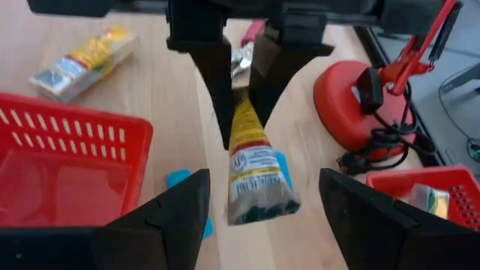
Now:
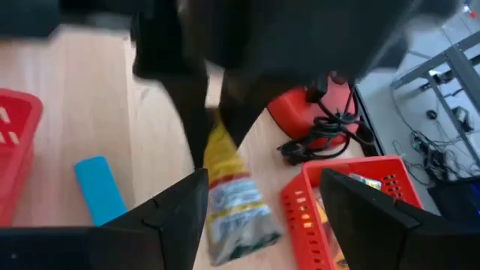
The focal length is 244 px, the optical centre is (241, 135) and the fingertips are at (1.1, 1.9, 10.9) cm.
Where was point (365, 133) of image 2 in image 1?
[425, 143]
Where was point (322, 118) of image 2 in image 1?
[379, 129]
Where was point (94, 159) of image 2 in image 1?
[180, 171]
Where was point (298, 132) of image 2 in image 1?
[356, 144]
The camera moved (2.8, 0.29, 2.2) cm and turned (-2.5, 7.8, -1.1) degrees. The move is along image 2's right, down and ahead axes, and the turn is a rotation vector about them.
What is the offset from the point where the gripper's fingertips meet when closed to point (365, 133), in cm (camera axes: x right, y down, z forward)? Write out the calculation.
Match in image 1: (425, 143)
Lens distortion: small, but there's too little parallax to triangulate reliably
Depth by eye ≈ 29.4 cm
Right of the camera = (x - centre x) · depth / focal length = (365 - 241) · 29.4 / 244 = 14.9 cm
Down from the camera = (y - centre y) · depth / focal length = (133 - 135) · 29.4 / 244 = -0.2 cm
Offset = (right, down, depth) - fingertips = (14.9, -0.2, 29.4) - (1.1, 1.9, 10.9) = (13.8, -2.1, 18.5) cm
Between the fingers? no
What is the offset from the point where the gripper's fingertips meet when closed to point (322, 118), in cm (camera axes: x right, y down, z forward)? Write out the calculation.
Match in image 1: (379, 129)
Lens distortion: small, but there's too little parallax to triangulate reliably
Depth by eye ≈ 26.7 cm
Right of the camera = (x - centre x) · depth / focal length = (322 - 241) · 26.7 / 244 = 8.9 cm
Down from the camera = (y - centre y) · depth / focal length = (118 - 135) · 26.7 / 244 = -1.9 cm
Offset = (right, down, depth) - fingertips = (8.9, -1.9, 26.7) - (1.1, 1.9, 10.9) = (7.8, -3.8, 15.8) cm
Between the fingers? no
